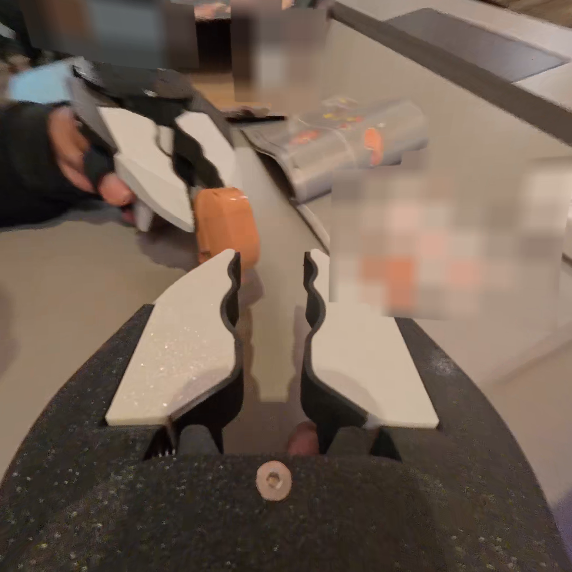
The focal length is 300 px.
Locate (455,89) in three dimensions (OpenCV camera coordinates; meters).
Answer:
(0.194, -0.228, 0.346)

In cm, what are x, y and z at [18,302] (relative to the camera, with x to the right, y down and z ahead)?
(-23.1, 1.3, 24.6)

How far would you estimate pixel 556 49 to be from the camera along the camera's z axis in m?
0.37

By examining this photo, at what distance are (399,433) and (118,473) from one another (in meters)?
0.05

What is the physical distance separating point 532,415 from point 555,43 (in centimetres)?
47.3

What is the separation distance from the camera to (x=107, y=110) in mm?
168

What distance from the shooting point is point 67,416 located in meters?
0.06

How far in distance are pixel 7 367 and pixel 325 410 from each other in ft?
0.85

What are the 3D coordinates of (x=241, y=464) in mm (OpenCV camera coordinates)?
(-8, 31, 53)

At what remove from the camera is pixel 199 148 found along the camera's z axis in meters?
0.18

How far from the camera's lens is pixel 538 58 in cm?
36.3

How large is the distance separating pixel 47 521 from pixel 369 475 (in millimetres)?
53

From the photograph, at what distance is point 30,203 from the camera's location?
275mm

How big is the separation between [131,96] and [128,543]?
22.2 centimetres

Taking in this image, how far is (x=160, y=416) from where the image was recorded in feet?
0.20

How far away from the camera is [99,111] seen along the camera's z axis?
0.542ft

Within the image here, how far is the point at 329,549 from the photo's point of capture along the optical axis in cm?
4.4

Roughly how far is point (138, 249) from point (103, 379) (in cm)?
22.3
